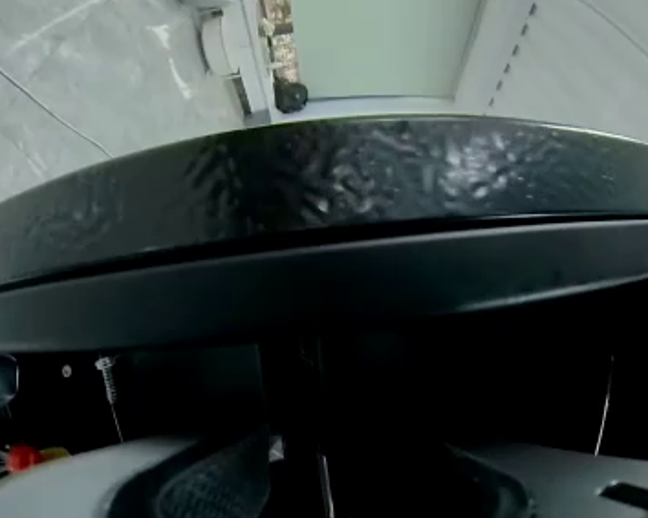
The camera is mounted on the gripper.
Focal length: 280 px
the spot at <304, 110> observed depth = 3.0 meters.
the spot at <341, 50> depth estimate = 2.5 meters.
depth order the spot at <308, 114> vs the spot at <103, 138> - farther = The spot at <308, 114>.
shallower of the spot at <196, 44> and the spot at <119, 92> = The spot at <119, 92>.
